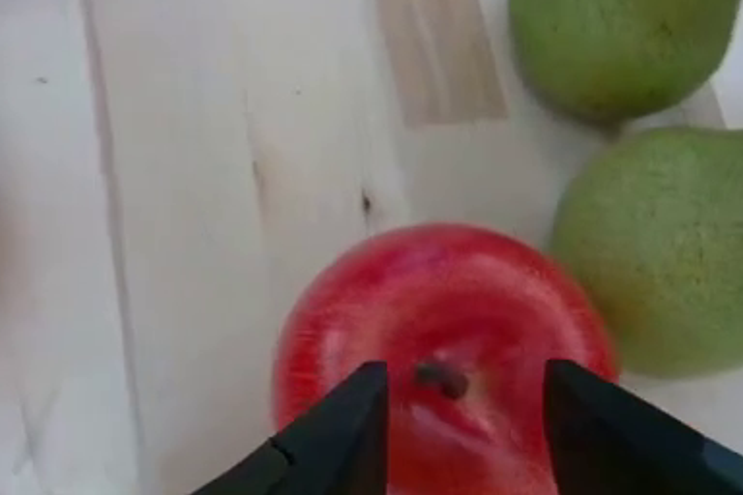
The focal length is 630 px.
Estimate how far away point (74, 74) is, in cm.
19.3
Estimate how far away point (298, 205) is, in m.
0.198
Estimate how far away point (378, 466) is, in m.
0.089
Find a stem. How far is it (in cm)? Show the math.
Pixel: (438, 374)
Opposite edges: (416, 365), (466, 390)
Size in the image = √((466 - 416)² + (390 - 365)²) = 56 px
Physical size ≈ 1.1 cm
Distance = focal length × physical size / size in the image = 630 × 1.1 / 56 = 12.4 cm
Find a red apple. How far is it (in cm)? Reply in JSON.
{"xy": [444, 300], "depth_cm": 12.2}
